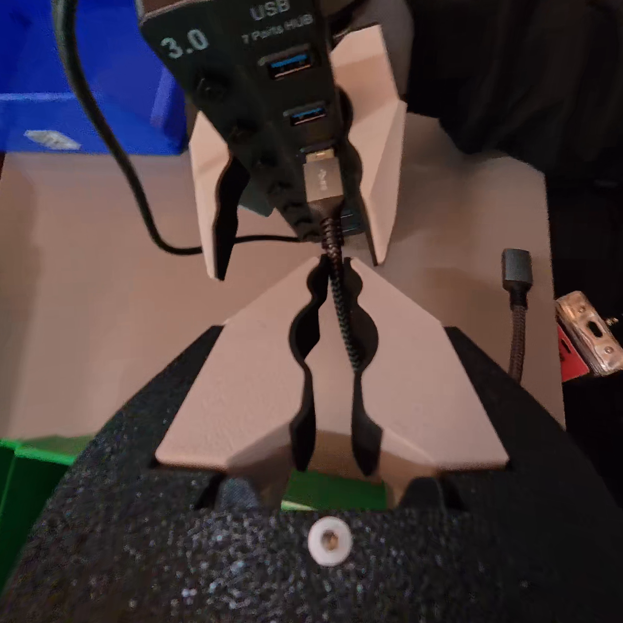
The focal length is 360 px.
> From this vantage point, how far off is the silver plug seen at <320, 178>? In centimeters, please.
About 13.5 cm from the camera.
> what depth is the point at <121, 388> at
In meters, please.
Roughly 0.358 m from the viewpoint.
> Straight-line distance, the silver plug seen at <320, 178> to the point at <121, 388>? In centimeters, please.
Around 31.3 cm.
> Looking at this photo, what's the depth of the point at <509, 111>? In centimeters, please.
I'd estimate 23.6 cm.
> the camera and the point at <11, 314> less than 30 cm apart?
no
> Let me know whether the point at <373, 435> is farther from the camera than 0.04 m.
yes
